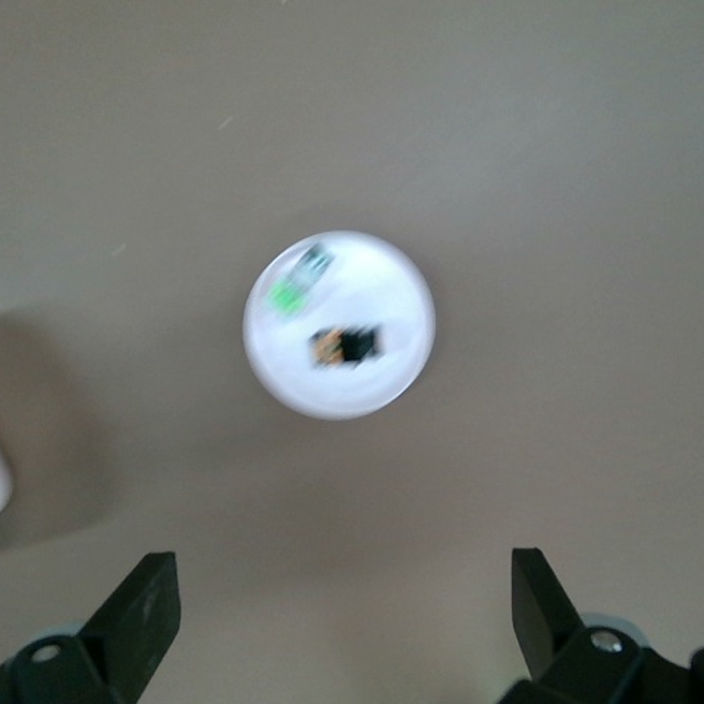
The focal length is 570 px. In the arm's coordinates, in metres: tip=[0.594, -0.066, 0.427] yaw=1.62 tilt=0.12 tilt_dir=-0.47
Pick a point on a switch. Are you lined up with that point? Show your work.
Switch: at (348, 342)
Spot straight below the gripper: (391, 321)
Gap right in the image ≈ -0.045 m
Gap up in the image ≈ -0.021 m
Image right, in the arm's axes = (cos(yaw), sin(yaw)) = (cos(1.62), sin(1.62)) = (-0.049, 0.999)
Image up, in the arm's axes = (-sin(yaw), cos(yaw)) = (-0.999, -0.049)
Move = gap right · image right + gap up · image up = -0.045 · (-0.049, 0.999) + (-0.021) · (-0.999, -0.049) = (0.023, -0.044) m
New position = tip + move = (0.594, -0.066) + (0.023, -0.044) = (0.617, -0.110) m
Distance to move = √(0.023² + (-0.044)²) = 0.050 m
Lined up (within 0.02 m)? 0.050 ≥ 0.02, so no
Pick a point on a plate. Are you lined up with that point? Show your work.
Plate: at (387, 294)
Spot straight below the gripper: (391, 321)
Gap right in the image ≈ -0.004 m
Gap up in the image ≈ 0.028 m
Image right, in the arm's axes = (cos(yaw), sin(yaw)) = (cos(1.62), sin(1.62)) = (-0.049, 0.999)
Image up, in the arm's axes = (-sin(yaw), cos(yaw)) = (-0.999, -0.049)
Move = gap right · image right + gap up · image up = -0.004 · (-0.049, 0.999) + 0.028 · (-0.999, -0.049) = (-0.028, -0.005) m
New position = tip + move = (0.594, -0.066) + (-0.028, -0.005) = (0.566, -0.071) m
Distance to move = √((-0.028)² + (-0.005)²) = 0.028 m
Lined up (within 0.02 m)? 0.028 ≥ 0.02, so no
